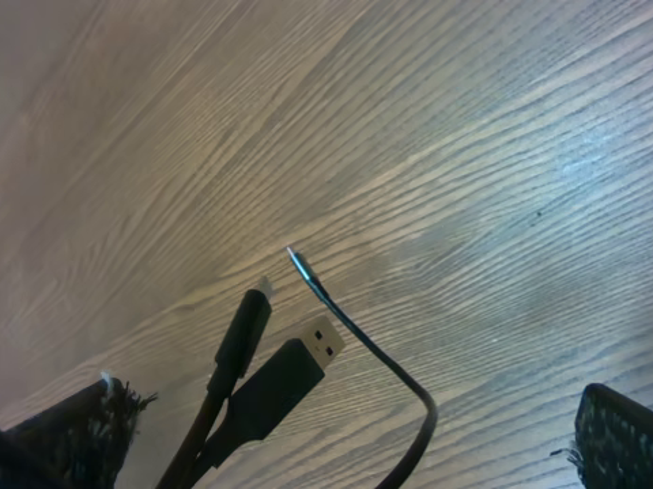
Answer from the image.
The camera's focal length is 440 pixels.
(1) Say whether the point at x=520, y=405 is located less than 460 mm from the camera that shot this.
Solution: yes
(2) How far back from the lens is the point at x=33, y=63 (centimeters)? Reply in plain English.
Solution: The z-distance from the camera to the point at x=33, y=63 is 63.3 cm.
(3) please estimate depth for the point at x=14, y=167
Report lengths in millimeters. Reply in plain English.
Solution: Looking through the camera, the point at x=14, y=167 is about 684 mm away.
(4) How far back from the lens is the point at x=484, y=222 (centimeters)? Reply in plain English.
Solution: From where the picture was taken, the point at x=484, y=222 is about 28.9 cm away.
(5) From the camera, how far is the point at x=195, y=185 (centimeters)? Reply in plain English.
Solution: The point at x=195, y=185 has a depth from the camera of 45.5 cm.
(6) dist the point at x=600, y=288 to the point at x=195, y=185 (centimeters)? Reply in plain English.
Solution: Taking depth into account, the point at x=600, y=288 and the point at x=195, y=185 are 36.9 cm apart.
